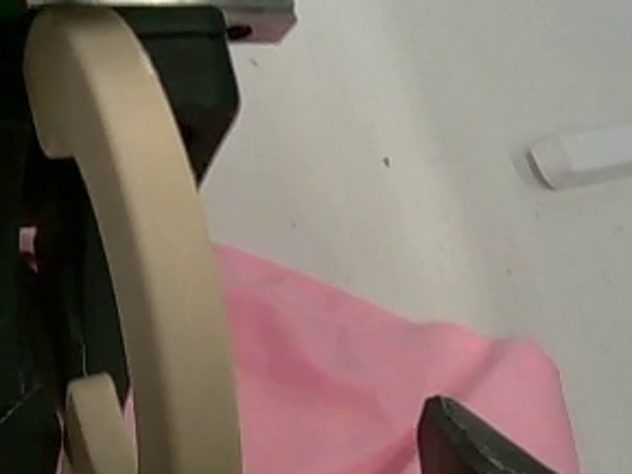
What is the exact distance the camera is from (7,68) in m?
0.13

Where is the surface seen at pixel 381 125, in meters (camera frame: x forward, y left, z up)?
(0.586, -0.043, 0.073)

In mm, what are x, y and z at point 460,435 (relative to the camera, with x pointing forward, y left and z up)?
(124, -21, -29)

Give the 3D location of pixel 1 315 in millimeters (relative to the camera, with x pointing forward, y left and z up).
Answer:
(154, 58, -14)

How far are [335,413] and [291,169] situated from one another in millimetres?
169

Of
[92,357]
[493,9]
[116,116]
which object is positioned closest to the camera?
[116,116]

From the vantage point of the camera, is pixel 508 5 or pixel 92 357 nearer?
pixel 92 357

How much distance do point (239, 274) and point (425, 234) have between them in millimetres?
120

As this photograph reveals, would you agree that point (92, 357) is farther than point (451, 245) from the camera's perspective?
No

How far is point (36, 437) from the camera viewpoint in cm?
13.1

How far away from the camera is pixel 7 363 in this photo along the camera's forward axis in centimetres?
15.8

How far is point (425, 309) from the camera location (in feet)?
1.69

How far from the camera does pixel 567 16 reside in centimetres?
65.5

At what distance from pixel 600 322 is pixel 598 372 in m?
0.03

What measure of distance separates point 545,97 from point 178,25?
508 mm

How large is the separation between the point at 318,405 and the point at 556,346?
0.15 m

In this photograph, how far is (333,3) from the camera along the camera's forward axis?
64.1 cm

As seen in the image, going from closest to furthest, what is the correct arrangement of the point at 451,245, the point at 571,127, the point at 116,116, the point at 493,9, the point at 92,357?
the point at 116,116 < the point at 92,357 < the point at 451,245 < the point at 571,127 < the point at 493,9

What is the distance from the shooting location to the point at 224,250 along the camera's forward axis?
0.52m

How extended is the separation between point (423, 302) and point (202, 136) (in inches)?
15.12

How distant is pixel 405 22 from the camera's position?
0.64 m

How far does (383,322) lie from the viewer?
50.6 centimetres

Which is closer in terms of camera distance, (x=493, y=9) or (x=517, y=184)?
(x=517, y=184)
